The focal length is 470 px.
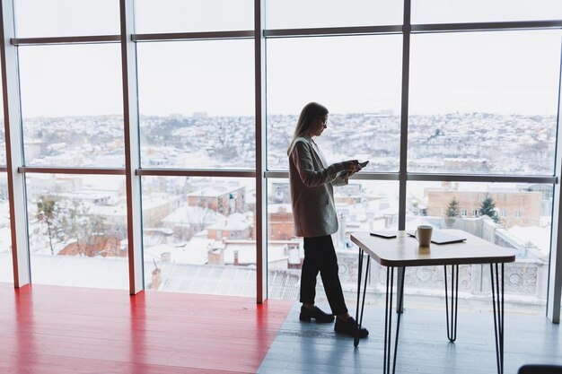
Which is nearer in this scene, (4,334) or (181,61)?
(4,334)

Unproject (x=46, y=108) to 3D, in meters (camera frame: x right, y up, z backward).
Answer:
(-1.95, 0.66, -3.92)

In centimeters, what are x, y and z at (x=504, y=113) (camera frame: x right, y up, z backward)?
(153, 50, -324)

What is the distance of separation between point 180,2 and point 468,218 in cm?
267

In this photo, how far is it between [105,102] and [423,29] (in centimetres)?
248

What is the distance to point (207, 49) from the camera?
362 centimetres

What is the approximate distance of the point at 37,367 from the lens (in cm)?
258

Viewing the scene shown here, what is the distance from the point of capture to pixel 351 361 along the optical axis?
2619 mm

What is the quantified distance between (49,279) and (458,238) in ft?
11.0

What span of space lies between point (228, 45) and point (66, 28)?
4.43 ft

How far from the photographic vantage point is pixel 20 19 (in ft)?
12.8

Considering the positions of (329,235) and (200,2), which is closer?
(329,235)

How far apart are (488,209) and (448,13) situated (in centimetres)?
138

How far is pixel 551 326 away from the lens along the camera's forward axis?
311 centimetres

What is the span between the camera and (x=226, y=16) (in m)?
3.53

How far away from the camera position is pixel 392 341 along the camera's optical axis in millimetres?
2879

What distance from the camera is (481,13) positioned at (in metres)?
3.18

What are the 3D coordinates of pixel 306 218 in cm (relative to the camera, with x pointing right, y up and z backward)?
(16, -20, -297)

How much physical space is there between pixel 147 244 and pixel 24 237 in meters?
1.12

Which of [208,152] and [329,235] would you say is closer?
[329,235]

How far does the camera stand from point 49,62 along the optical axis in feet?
12.8
